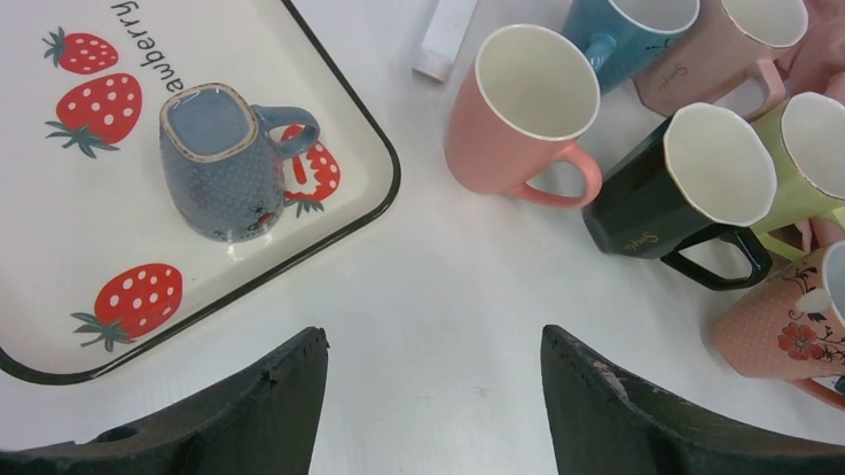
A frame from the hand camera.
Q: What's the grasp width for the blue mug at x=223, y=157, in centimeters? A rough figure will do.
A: About 7 cm.
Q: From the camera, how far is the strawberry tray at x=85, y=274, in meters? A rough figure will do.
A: About 0.29 m.
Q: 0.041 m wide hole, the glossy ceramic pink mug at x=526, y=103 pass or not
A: No.
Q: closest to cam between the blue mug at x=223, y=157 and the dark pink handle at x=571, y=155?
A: The blue mug.
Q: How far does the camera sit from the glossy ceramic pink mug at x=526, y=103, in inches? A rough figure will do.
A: About 14 in.
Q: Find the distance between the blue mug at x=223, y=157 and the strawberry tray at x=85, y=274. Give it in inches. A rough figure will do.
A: About 5 in.
